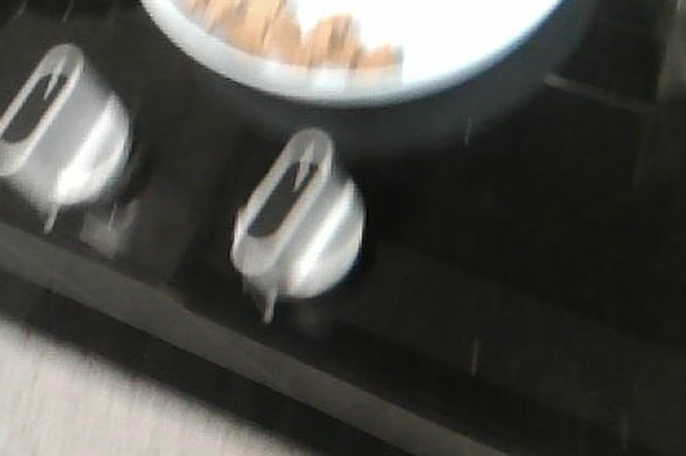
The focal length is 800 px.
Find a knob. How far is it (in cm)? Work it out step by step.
Pixel: (300, 223)
Edges: (231, 253), (356, 189)
Span in pixels = sqrt((356 - 231)^2 + (253 - 189)^2) = 140 px
Real span: about 4.7 cm
Distance from the camera = focal length * real span / span in pixels = 800 * 4.7 / 140 = 26.9 cm
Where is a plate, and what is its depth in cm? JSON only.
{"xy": [450, 21], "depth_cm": 30.5}
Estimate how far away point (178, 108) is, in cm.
31.9
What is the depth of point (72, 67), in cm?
27.7
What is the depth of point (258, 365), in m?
0.281
